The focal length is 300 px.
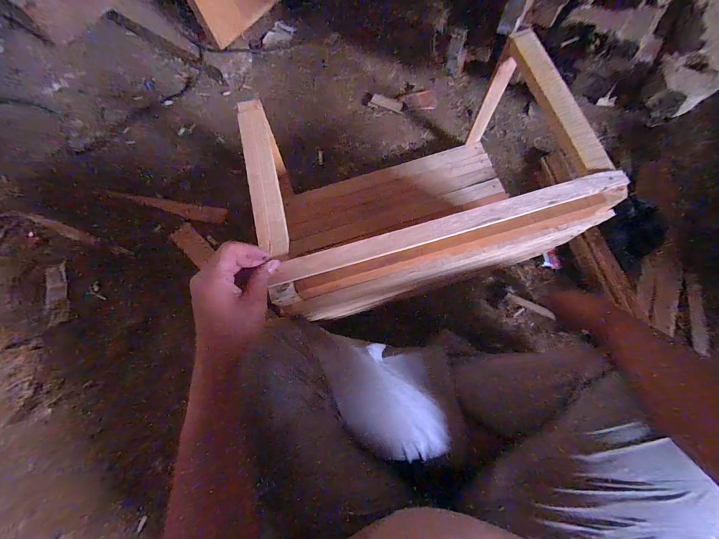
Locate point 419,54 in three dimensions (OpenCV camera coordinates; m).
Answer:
(0.159, -0.574, 0.808)

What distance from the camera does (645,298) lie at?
0.591 metres

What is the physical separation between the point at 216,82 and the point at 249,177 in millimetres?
579

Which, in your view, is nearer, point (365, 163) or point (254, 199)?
point (254, 199)

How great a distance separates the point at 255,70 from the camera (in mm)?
838

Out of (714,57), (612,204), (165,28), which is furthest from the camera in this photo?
(165,28)

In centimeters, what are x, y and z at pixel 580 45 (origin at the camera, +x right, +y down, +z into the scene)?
(38.4, -38.9, 52.6)

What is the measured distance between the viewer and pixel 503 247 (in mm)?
463

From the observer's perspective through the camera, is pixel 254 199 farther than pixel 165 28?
No

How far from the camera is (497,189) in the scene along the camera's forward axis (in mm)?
702

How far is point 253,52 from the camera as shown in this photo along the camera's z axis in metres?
0.845

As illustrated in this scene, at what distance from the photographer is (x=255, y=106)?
480 mm

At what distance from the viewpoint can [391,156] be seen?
786mm

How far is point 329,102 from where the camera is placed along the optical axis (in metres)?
0.818

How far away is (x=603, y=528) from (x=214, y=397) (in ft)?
1.610

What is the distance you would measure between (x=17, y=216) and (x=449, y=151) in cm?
90.5

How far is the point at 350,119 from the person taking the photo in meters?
0.796

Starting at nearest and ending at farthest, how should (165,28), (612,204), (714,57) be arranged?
(612,204), (714,57), (165,28)

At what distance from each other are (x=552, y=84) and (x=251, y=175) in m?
0.486

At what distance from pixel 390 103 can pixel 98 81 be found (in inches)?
29.18

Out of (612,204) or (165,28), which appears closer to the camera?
(612,204)

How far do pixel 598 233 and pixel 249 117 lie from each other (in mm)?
701

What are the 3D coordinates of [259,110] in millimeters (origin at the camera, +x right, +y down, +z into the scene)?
(-156, -249, 473)
